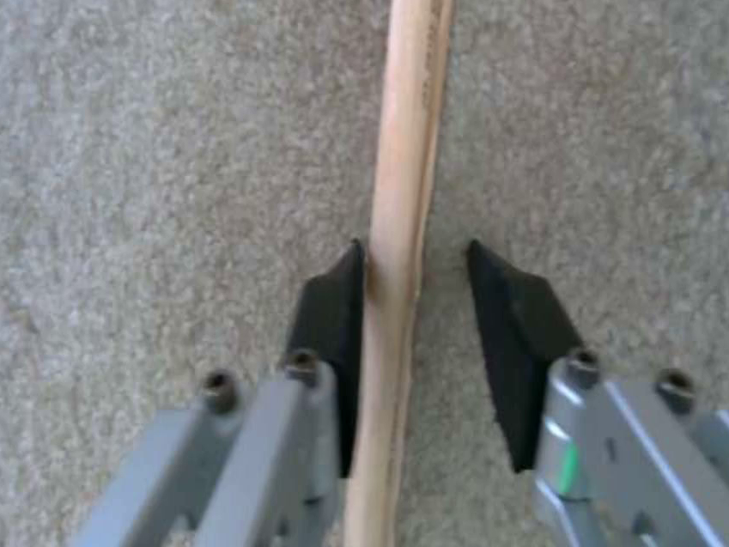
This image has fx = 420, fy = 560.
The distance between the lens and the spot at pixel column 615, row 290 is 12.1 cm.
Seen from the camera, of the spot at pixel column 533, row 203 and the carpet near column 141, row 142 the further one is the carpet near column 141, row 142.
The estimated depth of the stick near column 406, row 184 from the camera is 12.7 cm.
distance from the stick near column 406, row 184 to the carpet near column 141, row 142 is roughly 10.2 cm
From where the picture was taken, the spot at pixel column 302, row 96 is about 14.4 cm away.
The camera is separated from the spot at pixel column 514, row 346 by 8.8 cm.
The z-distance from the camera to the spot at pixel column 446, row 52 is 13.0 cm.
